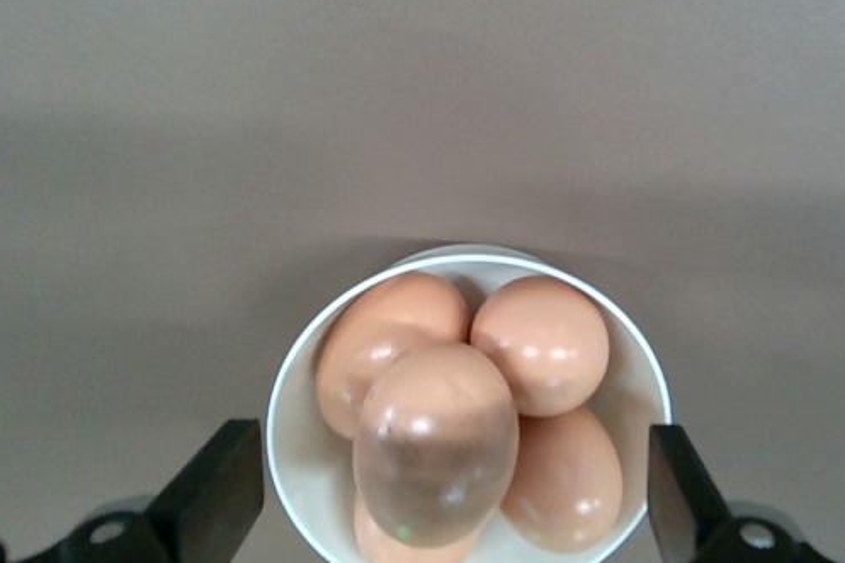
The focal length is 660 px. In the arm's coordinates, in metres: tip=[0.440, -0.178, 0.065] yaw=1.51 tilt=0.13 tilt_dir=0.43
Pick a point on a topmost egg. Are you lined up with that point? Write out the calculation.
Topmost egg: pixel (436, 443)
Where the gripper would land: (460, 437)
Gap right in the image ≈ -0.006 m
Gap up in the image ≈ 0.000 m
Image right, in the arm's axes = (cos(yaw), sin(yaw)) = (cos(1.51), sin(1.51)) = (0.061, 0.998)
Image up, in the arm's axes = (-sin(yaw), cos(yaw)) = (-0.998, 0.061)
Move = gap right × image right + gap up × image up = -0.006 × (0.061, 0.998) + 0.000 × (-0.998, 0.061) = (0.000, -0.006) m
Goal = tip + move = (0.440, -0.178) + (0.000, -0.006) = (0.440, -0.184) m
Distance to move = √(0.000² + (-0.006)²) = 0.006 m
Lined up (within 0.02 m)? 0.006 < 0.02, so yes
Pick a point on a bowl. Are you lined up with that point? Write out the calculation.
Bowl: pixel (305, 468)
Where the gripper would land: (460, 437)
Gap right in the image ≈ -0.050 m
Gap up in the image ≈ -0.034 m
Image right, in the arm's axes = (cos(yaw), sin(yaw)) = (cos(1.51), sin(1.51)) = (0.061, 0.998)
Image up, in the arm's axes = (-sin(yaw), cos(yaw)) = (-0.998, 0.061)
Move = gap right × image right + gap up × image up = -0.050 × (0.061, 0.998) + (-0.034) × (-0.998, 0.061) = (0.031, -0.052) m
Goal = tip + move = (0.440, -0.178) + (0.031, -0.052) = (0.471, -0.230) m
Distance to move = √(0.031² + (-0.052)²) = 0.061 m
Lined up (within 0.02 m)? 0.061 ≥ 0.02, so no
